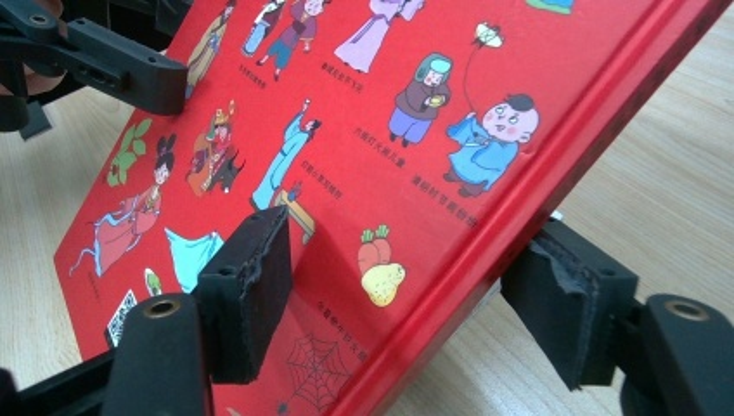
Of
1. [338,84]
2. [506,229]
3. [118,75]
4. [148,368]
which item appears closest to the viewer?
[148,368]

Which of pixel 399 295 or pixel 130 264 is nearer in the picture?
pixel 399 295

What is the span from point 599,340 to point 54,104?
39.3 centimetres

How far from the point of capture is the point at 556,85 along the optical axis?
6.8 cm

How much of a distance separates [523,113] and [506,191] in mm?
15

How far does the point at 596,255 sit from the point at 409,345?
0.127 ft

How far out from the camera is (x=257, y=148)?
5.00 inches

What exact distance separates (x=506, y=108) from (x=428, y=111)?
0.055 ft

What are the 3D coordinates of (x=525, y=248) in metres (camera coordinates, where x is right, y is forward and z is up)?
(0.033, 0.078, -0.009)

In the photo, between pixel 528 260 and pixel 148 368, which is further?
pixel 528 260

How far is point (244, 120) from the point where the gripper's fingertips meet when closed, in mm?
67

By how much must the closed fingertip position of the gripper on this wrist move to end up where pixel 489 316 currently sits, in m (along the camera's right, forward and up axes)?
(0.044, 0.048, -0.040)

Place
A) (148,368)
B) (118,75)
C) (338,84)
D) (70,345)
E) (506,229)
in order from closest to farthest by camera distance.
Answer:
(148,368) → (506,229) → (338,84) → (118,75) → (70,345)

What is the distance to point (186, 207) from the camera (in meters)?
0.142

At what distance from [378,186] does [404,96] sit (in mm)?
22

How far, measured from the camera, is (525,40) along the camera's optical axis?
0.073 metres

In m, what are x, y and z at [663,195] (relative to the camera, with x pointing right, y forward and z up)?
(0.148, 0.185, 0.006)

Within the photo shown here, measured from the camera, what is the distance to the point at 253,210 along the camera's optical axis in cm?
11.6

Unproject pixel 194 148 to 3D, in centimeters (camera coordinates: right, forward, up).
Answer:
(-6.7, 14.7, 2.3)

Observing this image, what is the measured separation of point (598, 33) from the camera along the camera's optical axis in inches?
2.58

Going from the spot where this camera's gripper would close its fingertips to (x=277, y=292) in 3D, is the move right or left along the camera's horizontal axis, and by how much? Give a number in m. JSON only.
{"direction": "left", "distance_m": 0.028}

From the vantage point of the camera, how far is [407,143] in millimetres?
84

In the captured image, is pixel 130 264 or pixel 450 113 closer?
pixel 450 113

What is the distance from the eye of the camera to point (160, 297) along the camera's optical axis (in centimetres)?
6.1

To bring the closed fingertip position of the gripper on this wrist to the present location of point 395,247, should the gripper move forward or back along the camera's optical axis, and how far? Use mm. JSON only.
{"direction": "back", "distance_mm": 32}

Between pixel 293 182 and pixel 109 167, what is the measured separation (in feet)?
0.414

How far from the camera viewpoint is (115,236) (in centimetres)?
16.6
